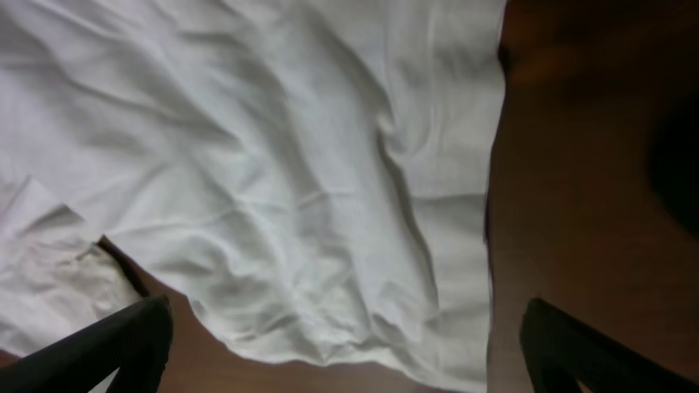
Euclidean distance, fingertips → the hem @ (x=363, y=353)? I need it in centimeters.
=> about 13.1 centimeters
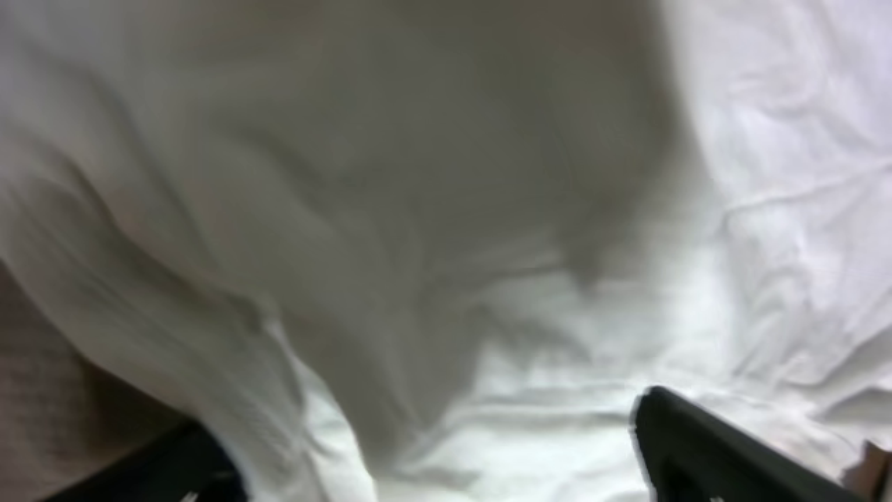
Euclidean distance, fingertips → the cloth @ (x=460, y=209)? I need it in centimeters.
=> about 4.3 centimeters
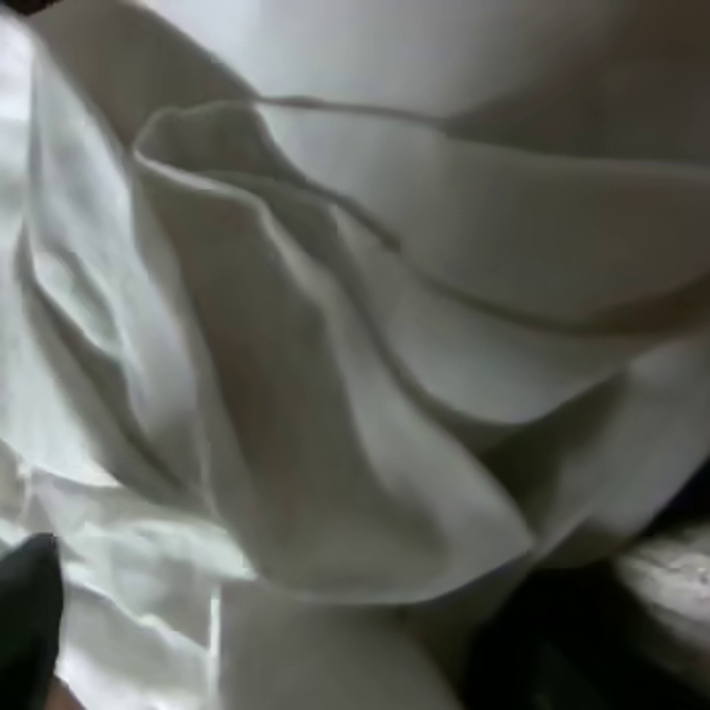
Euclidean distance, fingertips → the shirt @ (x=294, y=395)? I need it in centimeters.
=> about 3.1 centimeters
